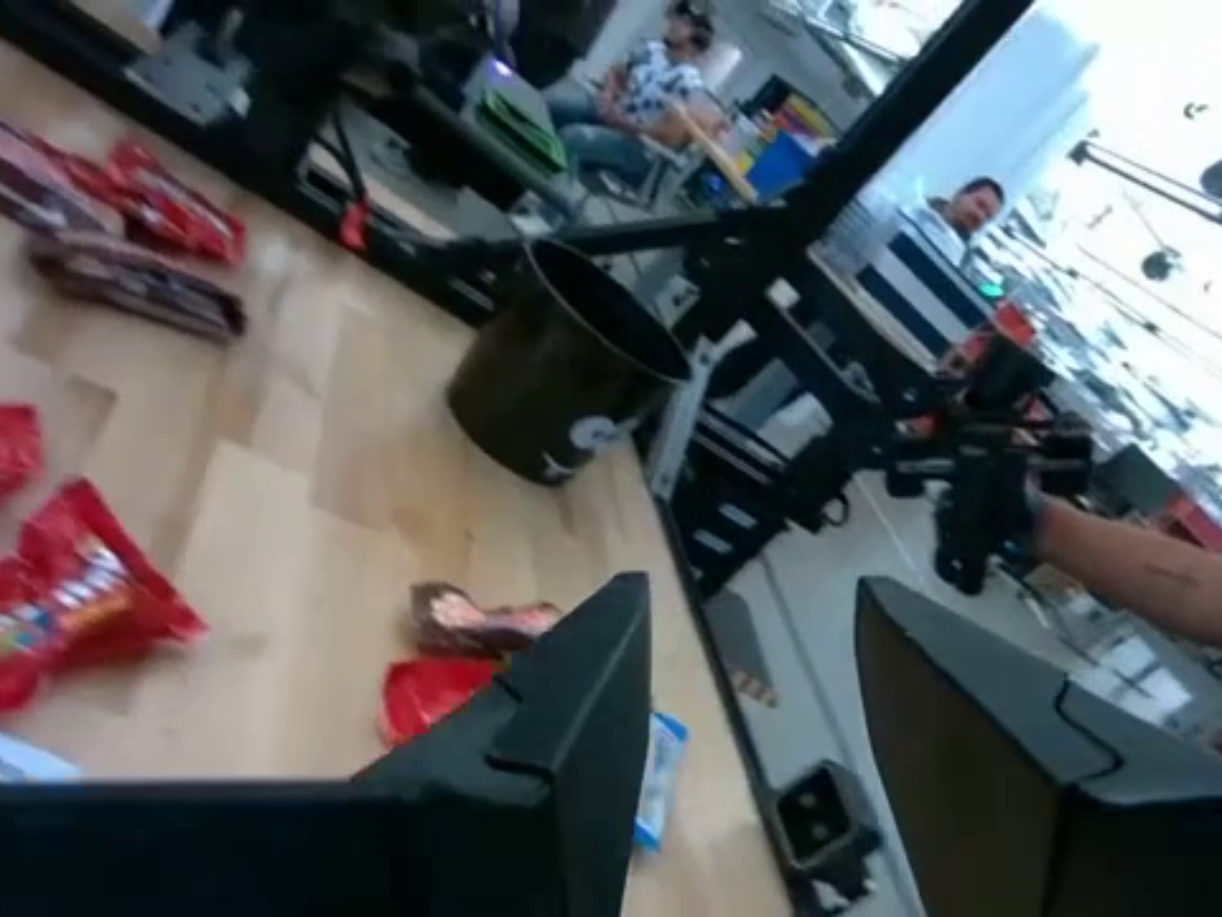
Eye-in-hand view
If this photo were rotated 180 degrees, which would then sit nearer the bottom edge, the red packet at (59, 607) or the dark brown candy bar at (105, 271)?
the dark brown candy bar
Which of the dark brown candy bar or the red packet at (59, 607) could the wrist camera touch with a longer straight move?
the dark brown candy bar
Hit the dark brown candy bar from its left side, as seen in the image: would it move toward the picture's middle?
yes
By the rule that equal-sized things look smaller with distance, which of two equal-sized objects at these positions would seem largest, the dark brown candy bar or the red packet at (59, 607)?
the red packet
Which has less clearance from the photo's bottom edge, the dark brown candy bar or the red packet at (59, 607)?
the red packet
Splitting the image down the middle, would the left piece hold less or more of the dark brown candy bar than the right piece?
more
